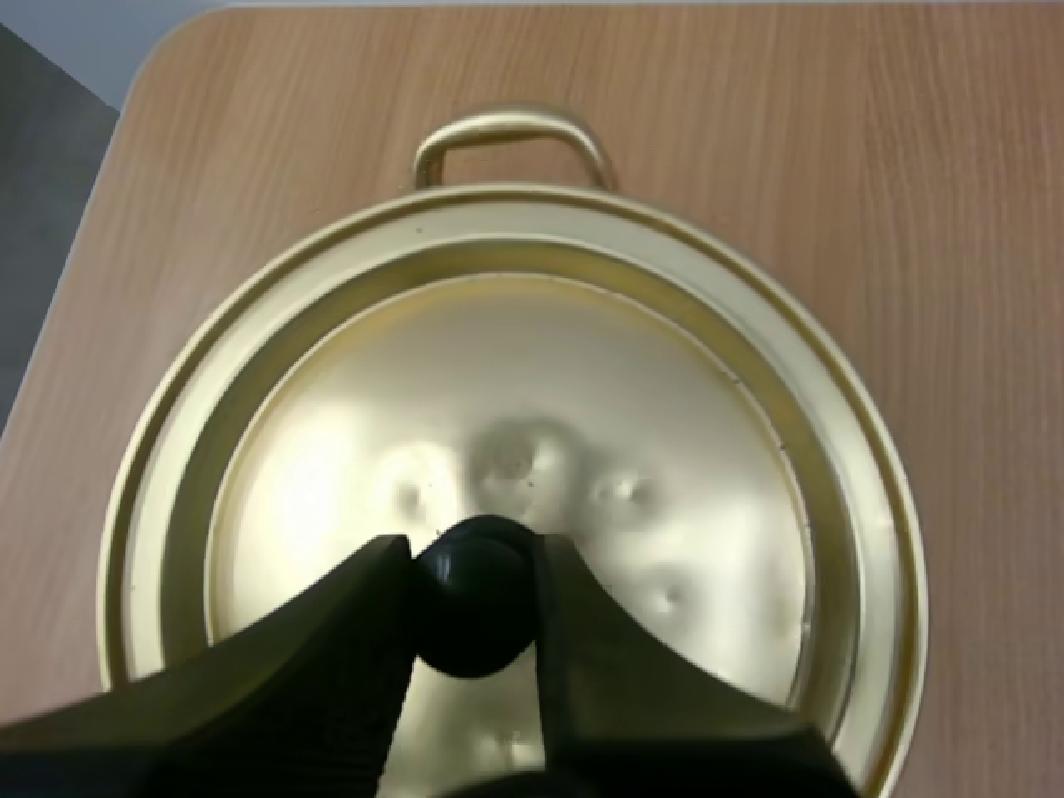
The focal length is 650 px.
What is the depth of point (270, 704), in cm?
6.7
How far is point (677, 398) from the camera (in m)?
0.15
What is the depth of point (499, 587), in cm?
11.5
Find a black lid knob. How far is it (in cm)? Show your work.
Position in the image: (474, 596)
Endpoints: (475, 517), (475, 677)
Size in pixels = 677 − 517 = 160 px
Real size ≈ 2.9 cm
Distance = focal length × real size / size in pixels = 650 × 2.9 / 160 = 11.8 cm
